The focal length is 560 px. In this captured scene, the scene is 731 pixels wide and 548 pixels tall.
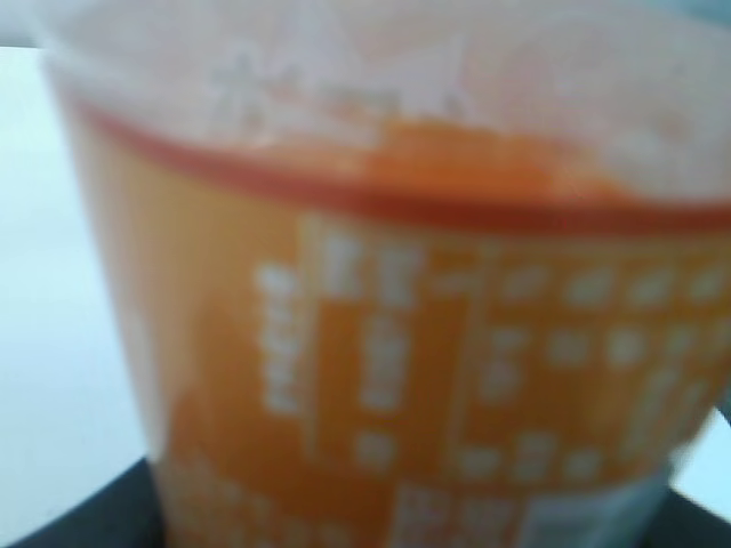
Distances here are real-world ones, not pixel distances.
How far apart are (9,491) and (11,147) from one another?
214 mm

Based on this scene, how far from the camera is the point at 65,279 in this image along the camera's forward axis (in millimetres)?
255

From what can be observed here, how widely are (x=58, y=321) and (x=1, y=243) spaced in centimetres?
5.3

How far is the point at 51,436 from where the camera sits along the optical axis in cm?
19.2

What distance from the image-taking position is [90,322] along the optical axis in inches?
9.46

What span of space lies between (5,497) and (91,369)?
2.16 inches

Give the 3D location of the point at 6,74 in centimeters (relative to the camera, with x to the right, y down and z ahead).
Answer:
(-23.9, -12.1, 37.3)

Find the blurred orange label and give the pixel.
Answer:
(400, 376)

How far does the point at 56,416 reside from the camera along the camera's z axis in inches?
7.77

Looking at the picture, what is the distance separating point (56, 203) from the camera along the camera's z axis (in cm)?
29.3

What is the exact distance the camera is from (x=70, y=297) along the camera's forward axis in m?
0.25

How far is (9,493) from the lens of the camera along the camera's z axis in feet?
0.58

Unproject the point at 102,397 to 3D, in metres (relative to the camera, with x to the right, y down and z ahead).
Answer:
(-0.101, 0.053, 0.213)

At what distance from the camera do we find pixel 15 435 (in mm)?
190
